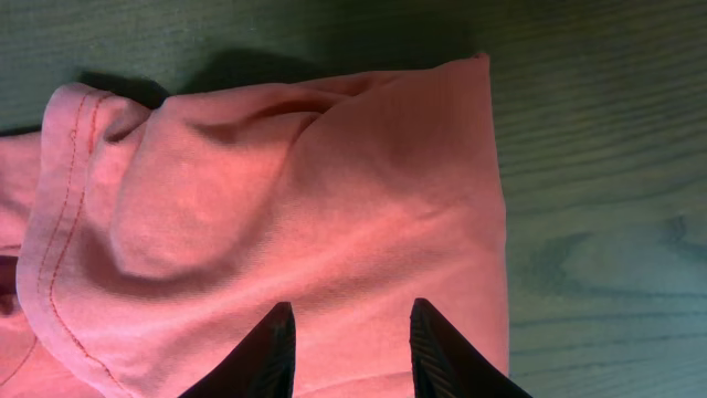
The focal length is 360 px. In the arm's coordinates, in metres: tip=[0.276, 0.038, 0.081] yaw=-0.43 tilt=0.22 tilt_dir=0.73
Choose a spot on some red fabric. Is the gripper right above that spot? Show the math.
Red fabric: pixel (303, 194)
Going straight down, the gripper lands at: (338, 245)
Error right in the image ~ -0.014 m
Error up in the image ~ 0.023 m
Image right, in the arm's axes = (cos(yaw), sin(yaw)) = (cos(-0.43), sin(-0.43)) = (0.909, -0.417)
Image up, in the arm's axes = (-sin(yaw), cos(yaw)) = (0.417, 0.909)
Move = error right * image right + error up * image up = -0.014 * (0.909, -0.417) + 0.023 * (0.417, 0.909) = (-0.003, 0.027) m
New position = tip + move = (0.276, 0.038) + (-0.003, 0.027) = (0.273, 0.065) m
Length of the move = sqrt((-0.003)**2 + 0.027**2) = 0.027 m
Lined up (within 0.02 m)? 0.027 >= 0.02, so no
